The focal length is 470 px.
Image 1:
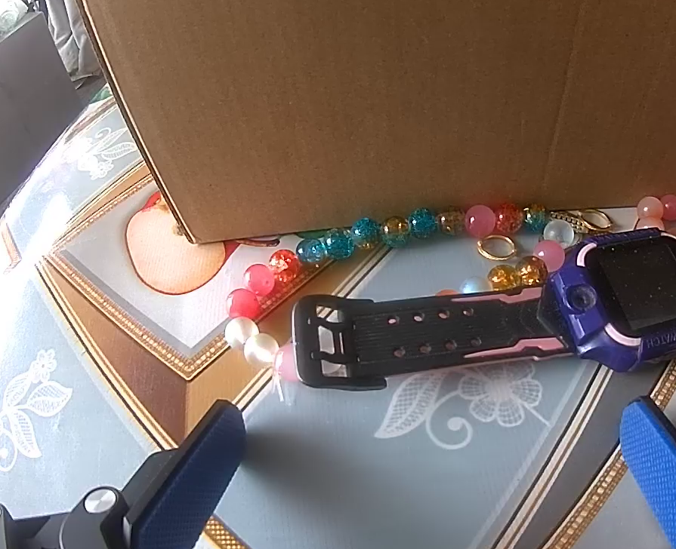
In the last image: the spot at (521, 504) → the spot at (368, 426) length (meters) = 0.048
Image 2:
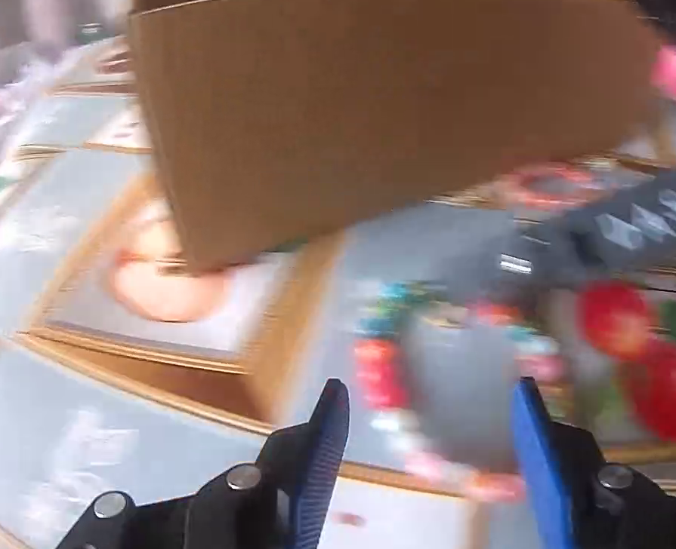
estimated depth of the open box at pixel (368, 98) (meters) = 0.177
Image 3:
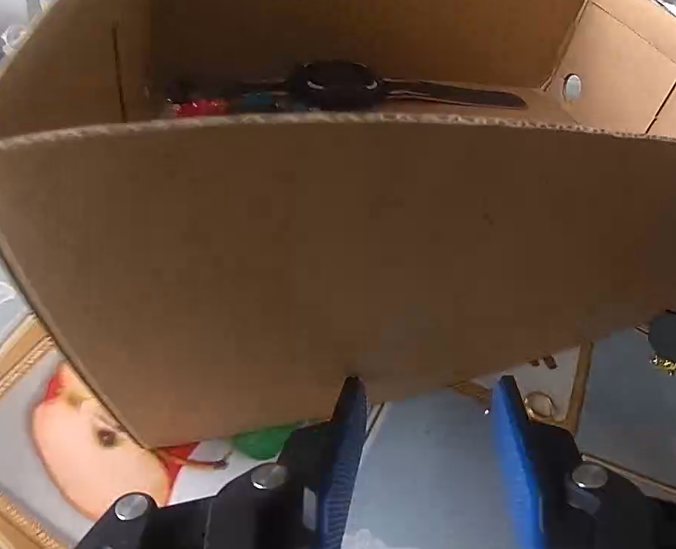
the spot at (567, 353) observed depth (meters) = 0.169
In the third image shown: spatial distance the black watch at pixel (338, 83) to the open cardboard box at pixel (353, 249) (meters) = 0.201
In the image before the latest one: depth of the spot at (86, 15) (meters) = 1.582
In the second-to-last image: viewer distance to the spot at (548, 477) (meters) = 0.080
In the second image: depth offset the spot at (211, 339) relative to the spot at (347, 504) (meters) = 0.045
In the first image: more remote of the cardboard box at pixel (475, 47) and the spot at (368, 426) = spot at (368, 426)
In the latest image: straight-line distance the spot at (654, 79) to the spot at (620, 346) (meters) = 0.177
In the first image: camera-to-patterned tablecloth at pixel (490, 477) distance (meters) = 0.110
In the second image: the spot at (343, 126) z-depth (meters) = 0.182
